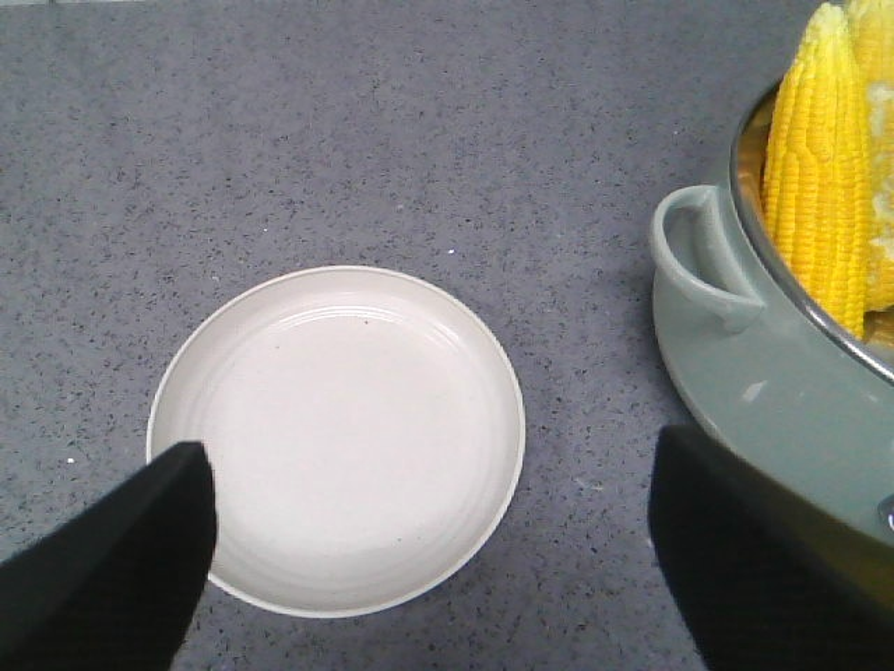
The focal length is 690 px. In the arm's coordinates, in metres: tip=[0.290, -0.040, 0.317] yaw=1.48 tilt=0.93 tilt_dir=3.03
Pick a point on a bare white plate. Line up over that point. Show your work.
Bare white plate: at (349, 397)
Spot straight below the gripper: (404, 645)
Error right in the image ≈ -0.032 m
Error up in the image ≈ 0.124 m
Image right, in the arm's axes = (cos(yaw), sin(yaw)) = (cos(1.48), sin(1.48)) = (0.091, 0.996)
Image up, in the arm's axes = (-sin(yaw), cos(yaw)) = (-0.996, 0.091)
Move = error right × image right + error up × image up = -0.032 × (0.091, 0.996) + 0.124 × (-0.996, 0.091) = (-0.126, -0.021) m
Target = tip + move = (0.290, -0.040) + (-0.126, -0.021) = (0.164, -0.061) m
Distance to move = √((-0.126)² + (-0.021)²) = 0.128 m
Lined up to begin with (within 0.02 m)? 0.128 ≥ 0.02, so no
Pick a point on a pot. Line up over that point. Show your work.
Pot: at (796, 397)
Spot straight below the gripper: (404, 645)
Error right in the image ≈ 0.166 m
Error up in the image ≈ 0.086 m
Image right, in the arm's axes = (cos(yaw), sin(yaw)) = (cos(1.48), sin(1.48)) = (0.091, 0.996)
Image up, in the arm's axes = (-sin(yaw), cos(yaw)) = (-0.996, 0.091)
Move = error right × image right + error up × image up = 0.166 × (0.091, 0.996) + 0.086 × (-0.996, 0.091) = (-0.071, 0.173) m
Target = tip + move = (0.290, -0.040) + (-0.071, 0.173) = (0.219, 0.133) m
Distance to move = √((-0.071)² + 0.173²) = 0.187 m
Lined up to begin with (within 0.02 m)? 0.187 ≥ 0.02, so no
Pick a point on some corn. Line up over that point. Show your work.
Corn: at (817, 210)
Spot straight below the gripper: (404, 645)
Error right in the image ≈ 0.184 m
Error up in the image ≈ 0.167 m
Image right, in the arm's axes = (cos(yaw), sin(yaw)) = (cos(1.48), sin(1.48)) = (0.091, 0.996)
Image up, in the arm's axes = (-sin(yaw), cos(yaw)) = (-0.996, 0.091)
Move = error right × image right + error up × image up = 0.184 × (0.091, 0.996) + 0.167 × (-0.996, 0.091) = (-0.150, 0.198) m
Target = tip + move = (0.290, -0.040) + (-0.150, 0.198) = (0.140, 0.158) m
Distance to move = √((-0.150)² + 0.198²) = 0.248 m
Lined up to begin with (within 0.02 m)? 0.248 ≥ 0.02, so no
